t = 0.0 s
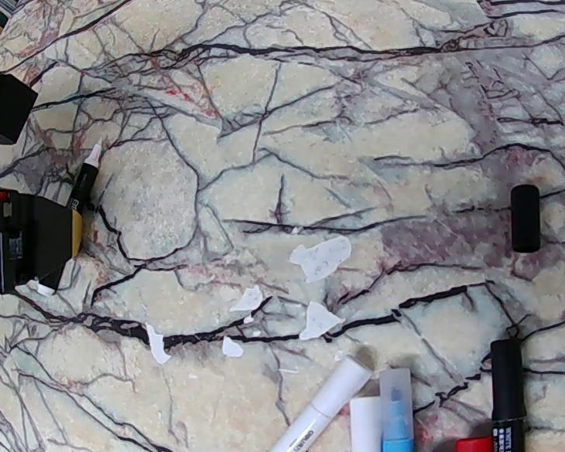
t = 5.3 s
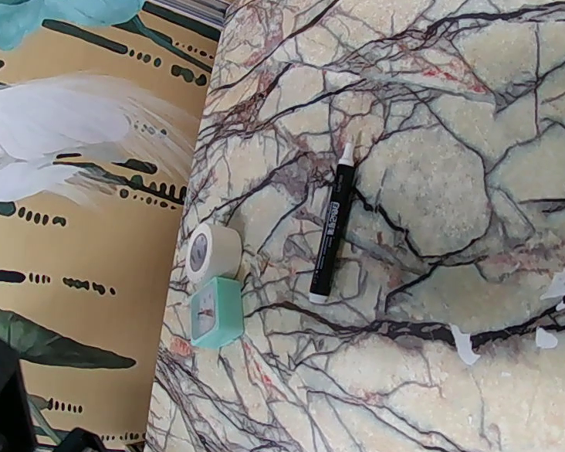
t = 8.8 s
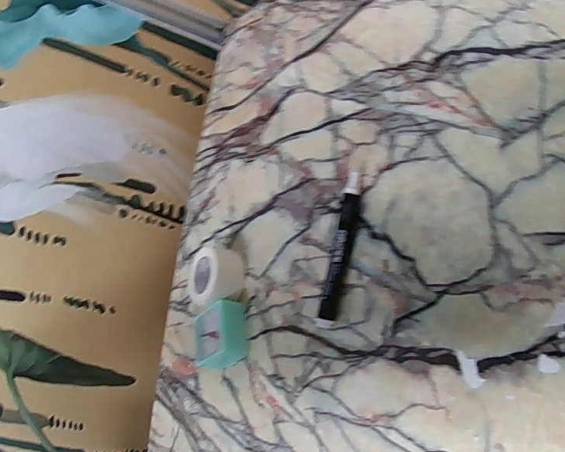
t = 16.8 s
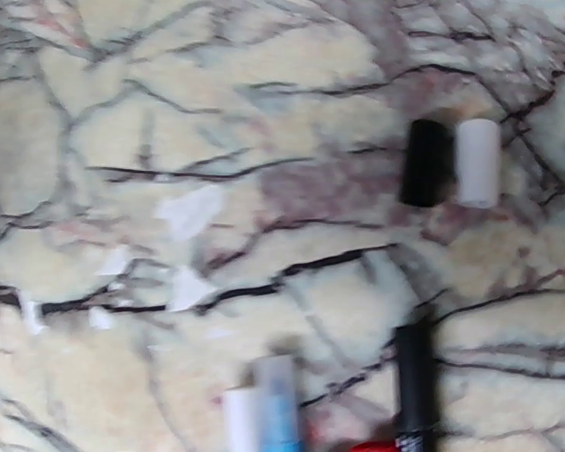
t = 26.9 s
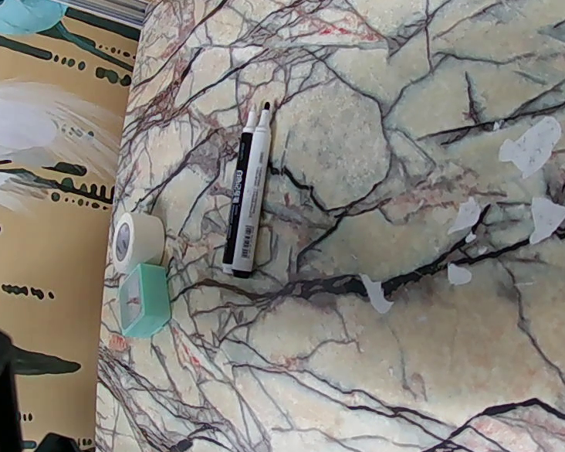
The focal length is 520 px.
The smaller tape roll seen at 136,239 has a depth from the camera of 20.5 inches.
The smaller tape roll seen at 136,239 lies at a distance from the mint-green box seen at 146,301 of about 2.7 inches.
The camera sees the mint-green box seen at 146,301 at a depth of 19.4 inches.
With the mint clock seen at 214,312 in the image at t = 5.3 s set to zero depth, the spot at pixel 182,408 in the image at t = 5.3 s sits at 3.2 inches.
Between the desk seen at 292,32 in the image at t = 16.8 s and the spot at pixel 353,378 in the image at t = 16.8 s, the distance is 6.1 inches.
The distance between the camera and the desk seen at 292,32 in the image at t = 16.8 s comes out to 9.1 inches.
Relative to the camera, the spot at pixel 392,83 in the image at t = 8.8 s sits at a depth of 16.9 inches.
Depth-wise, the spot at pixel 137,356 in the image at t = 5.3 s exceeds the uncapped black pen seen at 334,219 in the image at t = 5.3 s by 13.5 inches.
